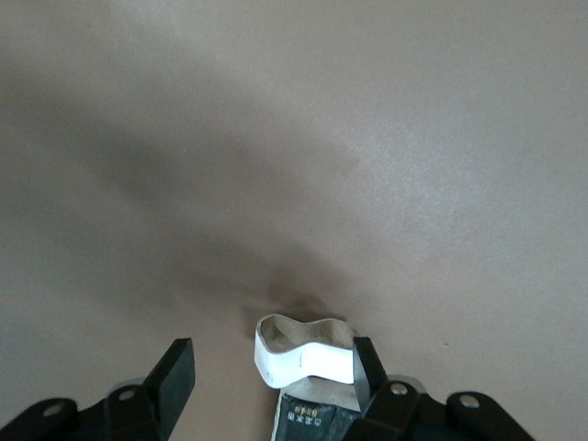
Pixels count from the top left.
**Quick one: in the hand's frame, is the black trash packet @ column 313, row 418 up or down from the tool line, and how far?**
Down 1.7 inches.

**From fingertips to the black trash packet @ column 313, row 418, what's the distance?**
1.9 inches.

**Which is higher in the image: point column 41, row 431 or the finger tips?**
The finger tips.

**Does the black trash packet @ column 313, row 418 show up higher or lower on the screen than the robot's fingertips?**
Lower.

